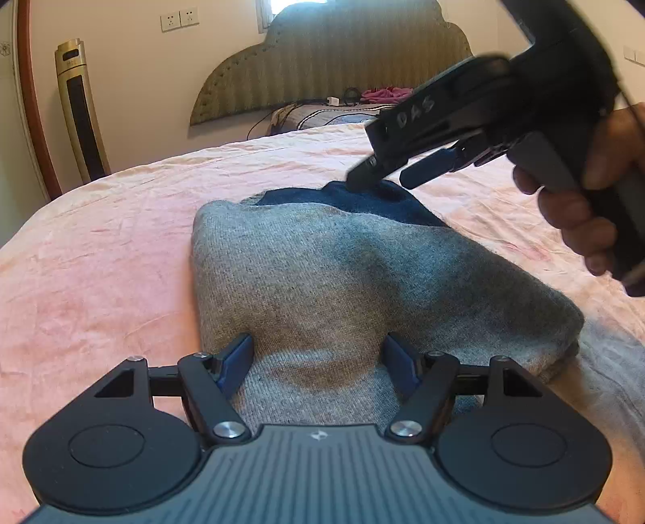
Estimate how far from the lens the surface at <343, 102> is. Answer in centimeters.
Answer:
It's 132.5 centimeters away.
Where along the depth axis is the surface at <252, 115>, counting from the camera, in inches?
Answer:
Estimated at 49.6 inches.
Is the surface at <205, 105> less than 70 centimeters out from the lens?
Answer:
No
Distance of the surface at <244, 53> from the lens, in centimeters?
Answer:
106.4 centimeters, roughly.
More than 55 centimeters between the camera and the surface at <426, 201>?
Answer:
No
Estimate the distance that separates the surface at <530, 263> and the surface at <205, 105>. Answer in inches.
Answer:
~53.2 inches
